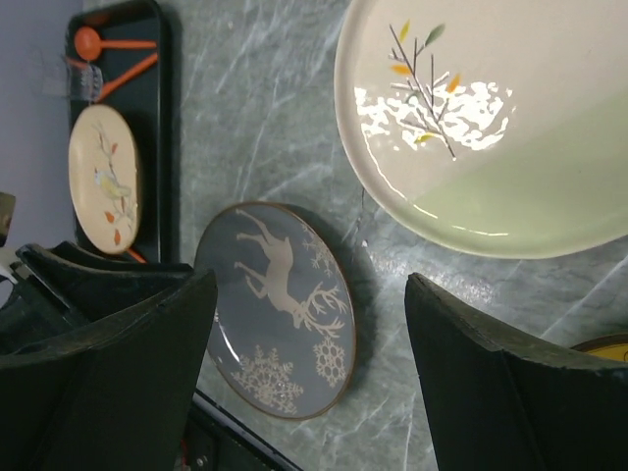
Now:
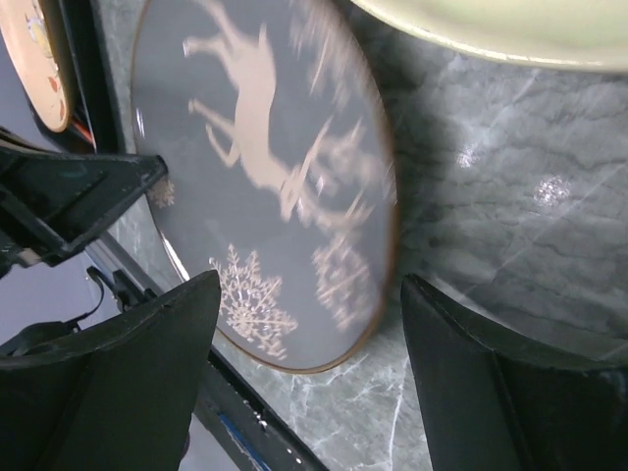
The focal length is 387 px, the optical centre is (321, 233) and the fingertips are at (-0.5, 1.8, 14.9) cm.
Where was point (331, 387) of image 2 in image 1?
[358, 431]
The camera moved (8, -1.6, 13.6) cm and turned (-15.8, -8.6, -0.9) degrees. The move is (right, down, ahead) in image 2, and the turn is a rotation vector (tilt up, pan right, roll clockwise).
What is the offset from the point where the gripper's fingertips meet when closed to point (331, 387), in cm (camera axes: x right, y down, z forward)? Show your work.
Match in image 1: (358, 431)
Lens distortion: small
Corrected for the turn = (358, 431) rotated by (15.8, 8.6, 0.9) degrees = (410, 314)
Disparity in x = 410 - 331 = 79 px
Pixels from centre = 410 - 321 = 89 px
Depth = (focal length · move right - pixels from centre · move ahead) / disparity = (387 · 8 - 89 · 13.6) / 79 = (3096 - 1210.4) / 79 = 1885.6 / 79 = 23.9 cm
Right of the camera = (x - centre x) · depth / focal length = (331 - 321) · 23.9 / 387 = 0.6 cm
Down from the camera = (y - centre y) · depth / focal length = (387 - 233) · 23.9 / 387 = 9.5 cm
From the fingertips = (right, down, depth) - fingertips = (0.6, 9.5, 23.9) - (-0.5, 1.8, 14.9) = (1.1, 7.7, 9.0) cm
Is that point where the fingertips would close? no
